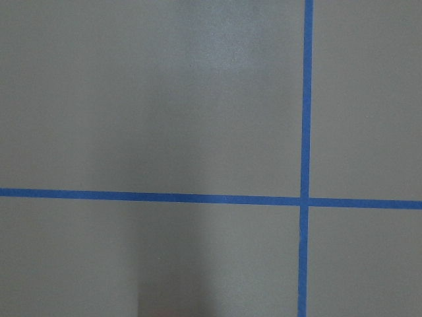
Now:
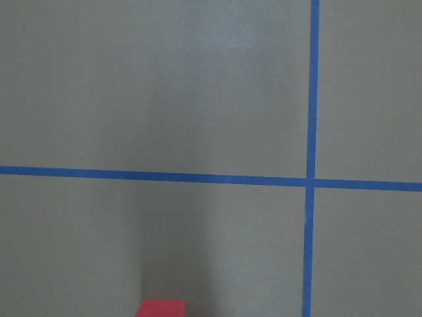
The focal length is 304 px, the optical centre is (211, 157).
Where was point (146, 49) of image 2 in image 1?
[141, 70]
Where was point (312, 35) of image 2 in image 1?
[305, 57]
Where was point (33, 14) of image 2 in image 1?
[28, 36]
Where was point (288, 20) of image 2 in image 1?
[281, 41]
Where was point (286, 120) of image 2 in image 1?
[280, 140]
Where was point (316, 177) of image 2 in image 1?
[310, 196]
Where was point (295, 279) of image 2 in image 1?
[290, 297]
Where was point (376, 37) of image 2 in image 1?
[367, 58]
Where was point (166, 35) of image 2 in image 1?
[161, 57]
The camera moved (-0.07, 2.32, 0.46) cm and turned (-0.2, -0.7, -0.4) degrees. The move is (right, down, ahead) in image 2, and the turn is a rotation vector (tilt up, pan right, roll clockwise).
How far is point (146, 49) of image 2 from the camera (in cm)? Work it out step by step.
Same point in image 1: (141, 70)
Lens distortion: small
Without the rotation = (141, 70) rotated by (0.2, 0.7, 0.4) degrees = (145, 69)
Parallax in y = 69 − 49 = 20 px
Pixels from centre = 69 − 157 = -88 px
Depth = (focal length × move down − pixels from centre × move ahead) ÷ parallax = (304 × 2.32 − (-88) × 0.46) ÷ 20 = (705.28 − (-40.48)) ÷ 20 = 745.76 ÷ 20 = 37.3 cm
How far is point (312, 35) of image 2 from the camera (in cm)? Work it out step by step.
Same point in image 1: (305, 57)
Lens distortion: small
Without the rotation = (305, 57) rotated by (0.2, 0.7, 0.4) degrees = (310, 56)
Parallax in y = 56 − 35 = 21 px
Pixels from centre = 56 − 157 = -101 px
Depth = (focal length × move down − pixels from centre × move ahead) ÷ parallax = (304 × 2.32 − (-101) × 0.46) ÷ 21 = (705.28 − (-46.46)) ÷ 21 = 751.74 ÷ 21 = 35.8 cm
